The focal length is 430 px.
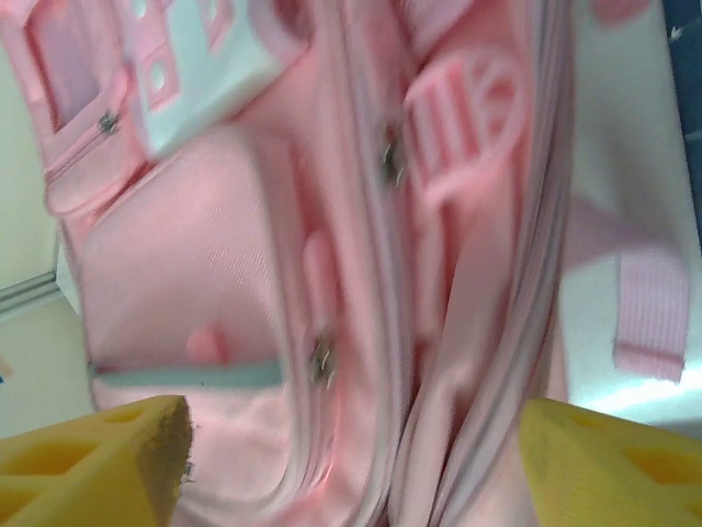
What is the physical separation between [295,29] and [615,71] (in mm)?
125

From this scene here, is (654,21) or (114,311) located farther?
(114,311)

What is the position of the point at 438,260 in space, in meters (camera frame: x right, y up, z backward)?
(0.030, 0.001, -0.145)

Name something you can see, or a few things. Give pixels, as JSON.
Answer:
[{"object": "blurred bag fabric", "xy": [329, 219]}]

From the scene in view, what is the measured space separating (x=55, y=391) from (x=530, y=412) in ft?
2.85

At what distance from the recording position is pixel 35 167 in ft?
1.80

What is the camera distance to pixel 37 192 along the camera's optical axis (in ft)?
1.93

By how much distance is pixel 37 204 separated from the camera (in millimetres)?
611

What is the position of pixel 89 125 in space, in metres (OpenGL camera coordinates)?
(-0.160, 0.085, -0.263)

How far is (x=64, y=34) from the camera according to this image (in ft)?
0.85

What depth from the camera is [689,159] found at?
16.1cm

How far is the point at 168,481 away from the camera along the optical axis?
0.280 feet

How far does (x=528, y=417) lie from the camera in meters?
0.09

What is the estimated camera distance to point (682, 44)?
0.493ft

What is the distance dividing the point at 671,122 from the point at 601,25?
4.6cm

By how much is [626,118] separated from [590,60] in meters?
0.03

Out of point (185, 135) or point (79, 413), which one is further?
point (79, 413)

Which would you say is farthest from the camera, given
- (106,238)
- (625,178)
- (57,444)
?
(106,238)
